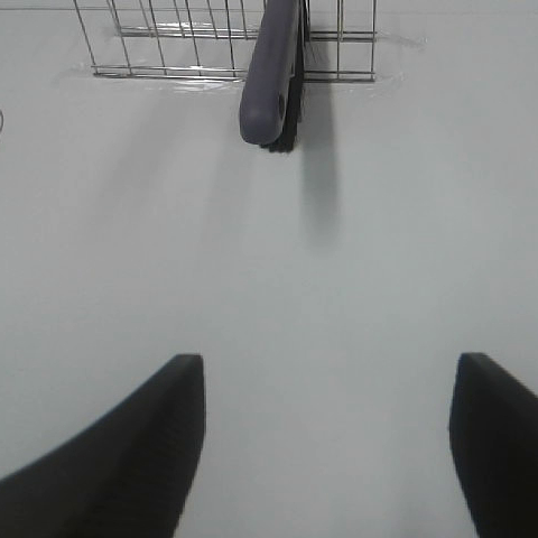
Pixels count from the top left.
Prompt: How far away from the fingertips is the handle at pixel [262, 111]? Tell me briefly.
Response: The distance from the fingertips to the handle at pixel [262, 111] is 259 mm.

